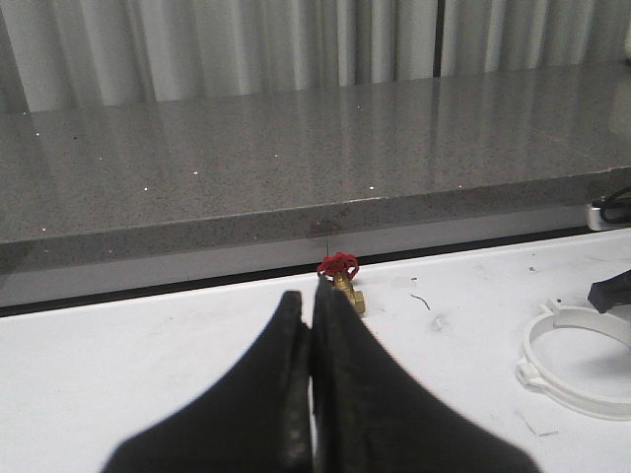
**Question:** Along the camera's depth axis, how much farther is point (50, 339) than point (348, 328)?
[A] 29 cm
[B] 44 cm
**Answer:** [B] 44 cm

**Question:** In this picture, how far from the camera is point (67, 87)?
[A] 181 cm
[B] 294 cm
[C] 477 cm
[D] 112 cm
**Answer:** [D] 112 cm

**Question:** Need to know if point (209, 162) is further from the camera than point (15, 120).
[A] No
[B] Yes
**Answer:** [A] No

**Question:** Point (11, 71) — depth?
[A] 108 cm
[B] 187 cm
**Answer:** [A] 108 cm

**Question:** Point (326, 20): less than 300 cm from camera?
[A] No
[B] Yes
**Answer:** [B] Yes

